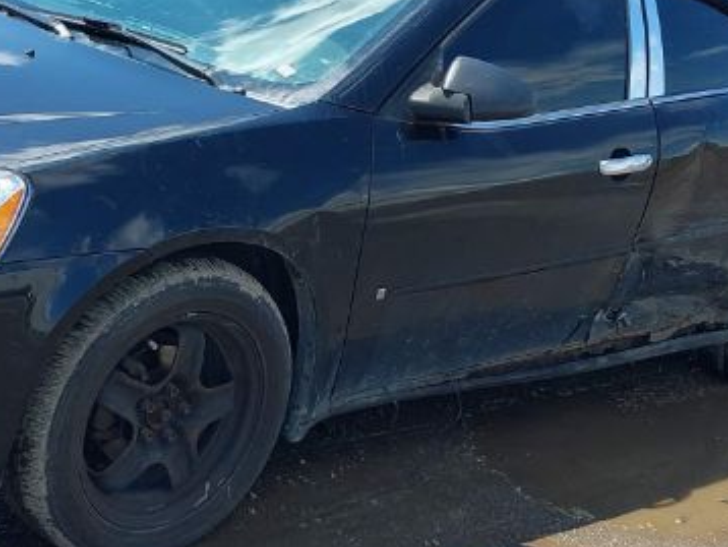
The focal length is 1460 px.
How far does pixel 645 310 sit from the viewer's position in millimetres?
5122

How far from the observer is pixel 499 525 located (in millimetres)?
4364

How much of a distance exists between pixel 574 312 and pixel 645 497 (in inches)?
25.9

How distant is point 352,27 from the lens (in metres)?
4.14

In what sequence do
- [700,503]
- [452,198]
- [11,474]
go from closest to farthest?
[11,474], [452,198], [700,503]

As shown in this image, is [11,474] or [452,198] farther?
[452,198]

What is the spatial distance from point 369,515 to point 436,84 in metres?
1.25

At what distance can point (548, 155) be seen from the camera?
4425 millimetres

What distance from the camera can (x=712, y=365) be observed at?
6.13 m

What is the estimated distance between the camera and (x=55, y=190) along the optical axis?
10.6ft

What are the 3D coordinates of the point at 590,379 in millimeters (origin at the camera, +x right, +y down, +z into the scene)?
(887, 417, 5874)

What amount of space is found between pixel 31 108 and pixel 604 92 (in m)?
2.01

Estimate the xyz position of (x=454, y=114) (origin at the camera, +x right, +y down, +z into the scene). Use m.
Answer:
(0.24, -0.43, 3.99)

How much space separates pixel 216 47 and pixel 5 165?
102 centimetres

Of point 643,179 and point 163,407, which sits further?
point 643,179

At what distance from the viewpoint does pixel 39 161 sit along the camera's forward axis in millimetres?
3247

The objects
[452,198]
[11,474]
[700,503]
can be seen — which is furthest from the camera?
[700,503]

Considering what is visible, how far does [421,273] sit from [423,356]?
0.29 m

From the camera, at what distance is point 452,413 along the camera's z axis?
519 centimetres

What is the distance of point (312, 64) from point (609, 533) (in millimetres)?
1699

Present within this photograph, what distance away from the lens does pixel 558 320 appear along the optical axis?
186 inches

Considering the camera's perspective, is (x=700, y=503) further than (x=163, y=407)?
Yes

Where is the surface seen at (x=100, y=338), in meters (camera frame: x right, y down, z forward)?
(-0.61, 0.15, 3.32)
